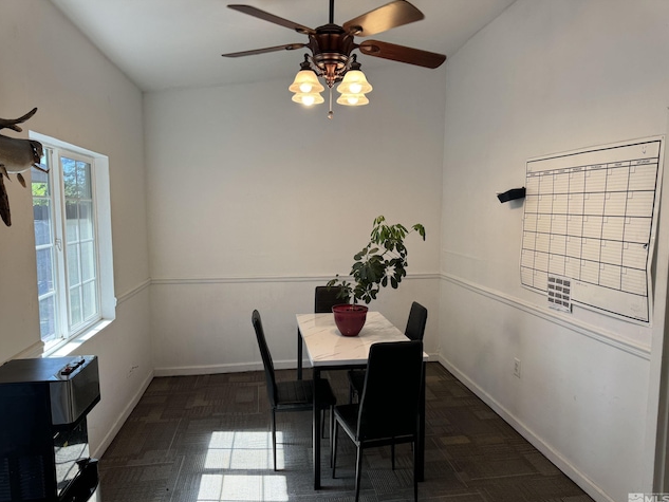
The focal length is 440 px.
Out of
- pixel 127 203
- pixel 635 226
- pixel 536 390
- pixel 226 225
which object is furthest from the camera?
pixel 226 225

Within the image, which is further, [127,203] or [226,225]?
[226,225]

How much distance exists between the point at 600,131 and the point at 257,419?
2999 millimetres

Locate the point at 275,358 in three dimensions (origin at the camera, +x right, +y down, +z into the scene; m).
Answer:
(-0.59, 1.08, 4.44)

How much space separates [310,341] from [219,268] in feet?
6.05

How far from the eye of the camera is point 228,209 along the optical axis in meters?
4.25

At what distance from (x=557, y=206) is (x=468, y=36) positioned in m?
1.85

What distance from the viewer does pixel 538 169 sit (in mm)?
2945

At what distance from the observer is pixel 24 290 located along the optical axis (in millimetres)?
1993

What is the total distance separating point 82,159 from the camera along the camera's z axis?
9.62ft

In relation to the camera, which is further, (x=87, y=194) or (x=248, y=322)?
(x=248, y=322)

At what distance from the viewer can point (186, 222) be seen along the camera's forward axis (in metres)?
4.21

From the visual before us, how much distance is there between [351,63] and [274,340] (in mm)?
2952

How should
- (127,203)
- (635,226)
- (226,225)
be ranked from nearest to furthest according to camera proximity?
(635,226), (127,203), (226,225)

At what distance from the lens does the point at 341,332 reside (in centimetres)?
289

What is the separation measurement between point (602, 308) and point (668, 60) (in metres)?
1.23

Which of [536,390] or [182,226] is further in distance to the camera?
[182,226]

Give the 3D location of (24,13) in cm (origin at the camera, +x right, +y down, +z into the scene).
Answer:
(-141, -108, 202)

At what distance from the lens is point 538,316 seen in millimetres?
2954

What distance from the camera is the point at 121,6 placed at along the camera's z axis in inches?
95.1

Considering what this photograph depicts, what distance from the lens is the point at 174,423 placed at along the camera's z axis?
3355 millimetres

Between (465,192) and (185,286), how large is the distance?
2.77 m

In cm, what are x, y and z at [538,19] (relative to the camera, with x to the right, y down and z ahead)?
(134, -152, 291)
